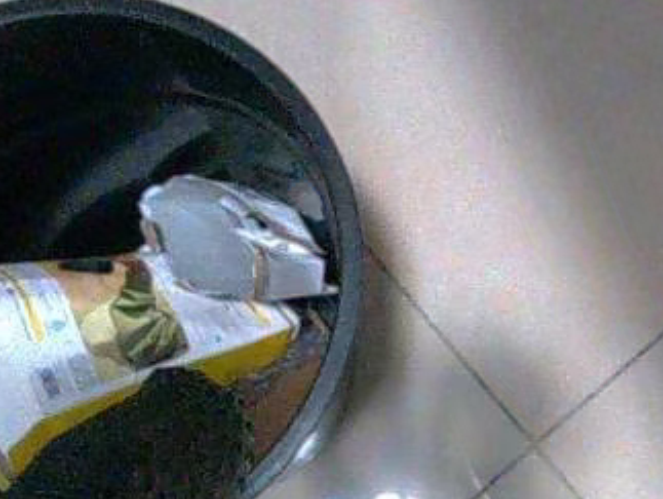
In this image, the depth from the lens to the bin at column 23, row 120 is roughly 46.4 centimeters.
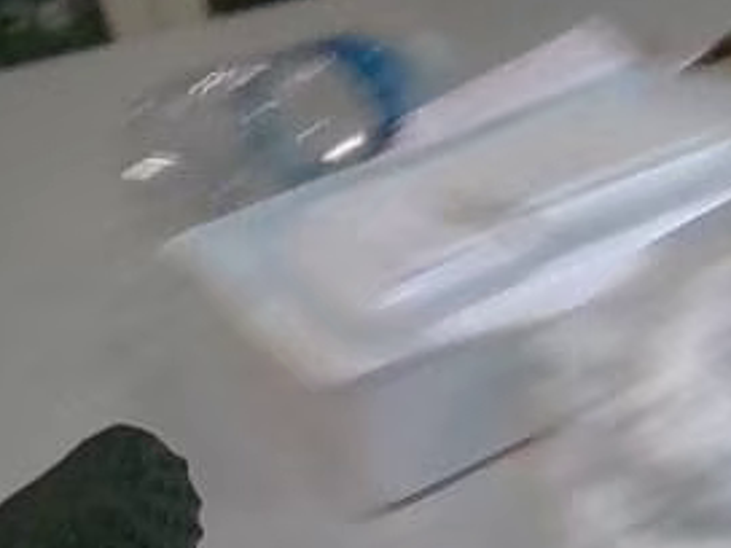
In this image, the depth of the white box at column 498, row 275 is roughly 24.1 centimeters.
